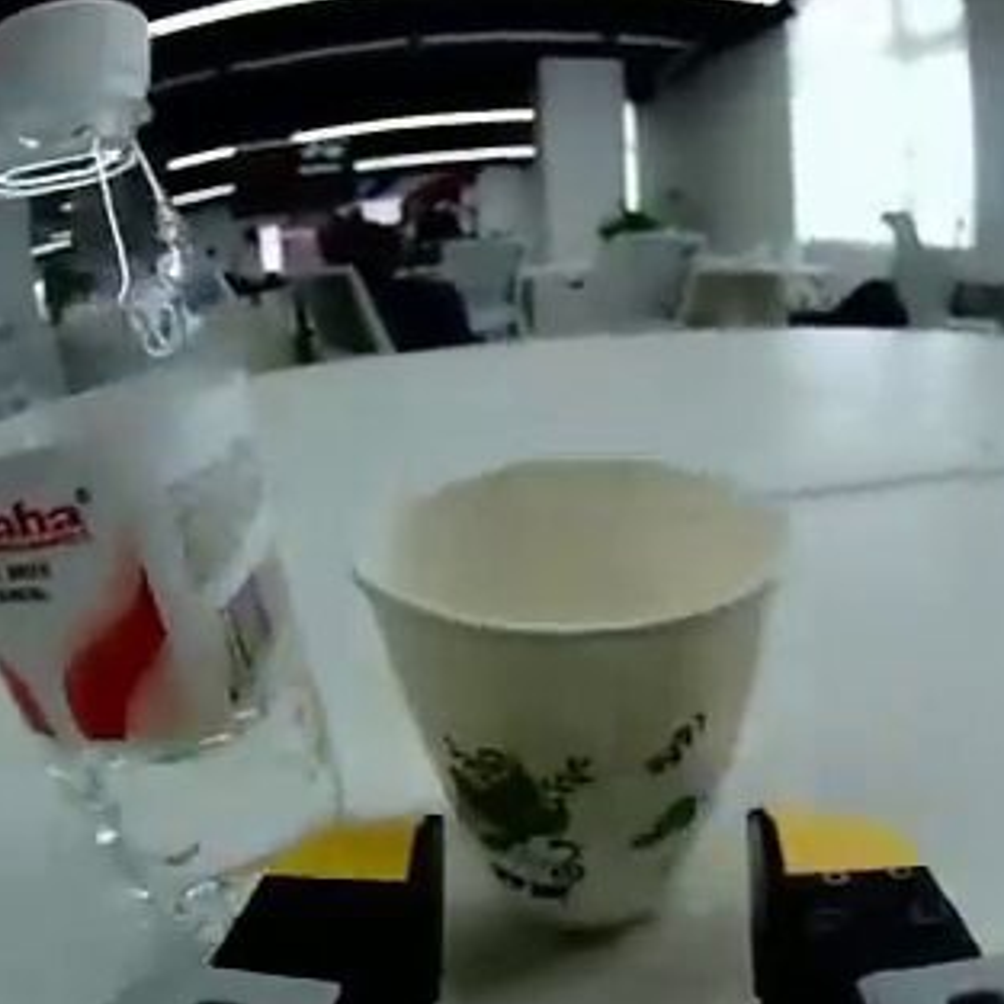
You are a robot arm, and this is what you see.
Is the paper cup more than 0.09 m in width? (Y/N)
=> N
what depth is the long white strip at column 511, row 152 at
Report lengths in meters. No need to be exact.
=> 5.3
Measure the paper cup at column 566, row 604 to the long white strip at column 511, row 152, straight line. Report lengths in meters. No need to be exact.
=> 6.2
